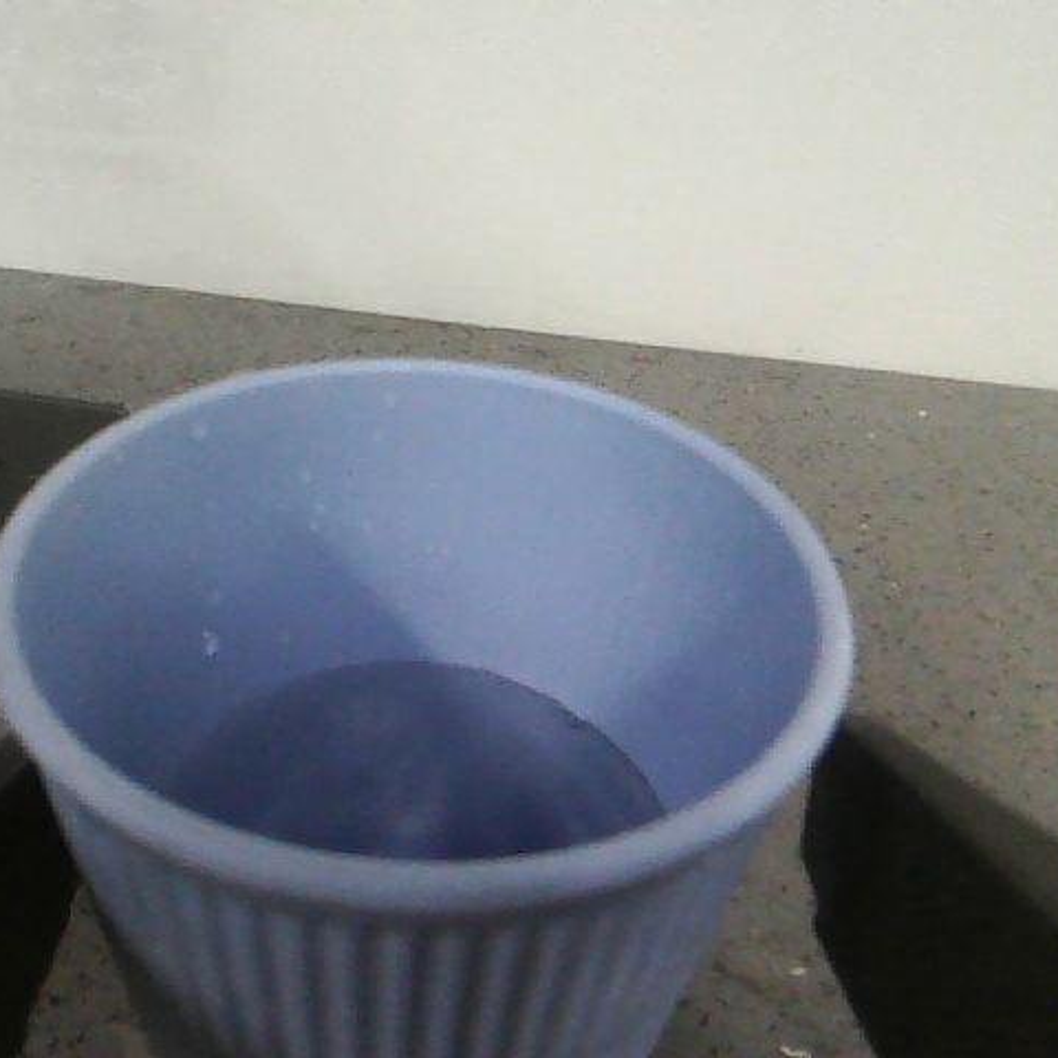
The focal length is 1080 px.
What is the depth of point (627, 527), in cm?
12.0
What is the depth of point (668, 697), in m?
0.12
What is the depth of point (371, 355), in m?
0.38
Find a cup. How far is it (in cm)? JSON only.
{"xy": [283, 527], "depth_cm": 12.3}
